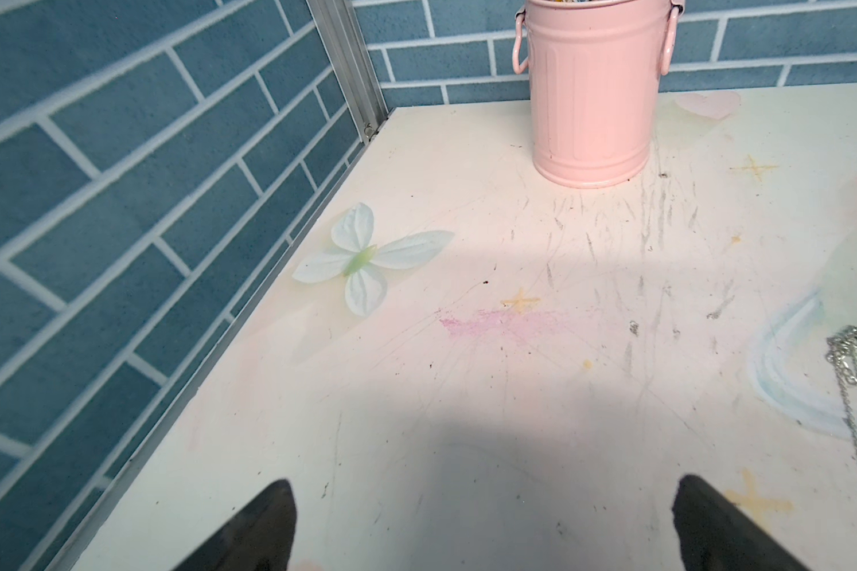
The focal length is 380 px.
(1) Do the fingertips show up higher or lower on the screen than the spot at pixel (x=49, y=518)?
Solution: Higher.
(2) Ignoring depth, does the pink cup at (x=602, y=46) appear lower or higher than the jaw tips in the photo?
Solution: Higher.
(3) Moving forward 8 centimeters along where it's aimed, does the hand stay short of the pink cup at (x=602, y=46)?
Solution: Yes.
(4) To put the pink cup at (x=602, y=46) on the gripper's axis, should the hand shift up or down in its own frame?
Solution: Up.
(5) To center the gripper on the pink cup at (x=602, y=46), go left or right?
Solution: right
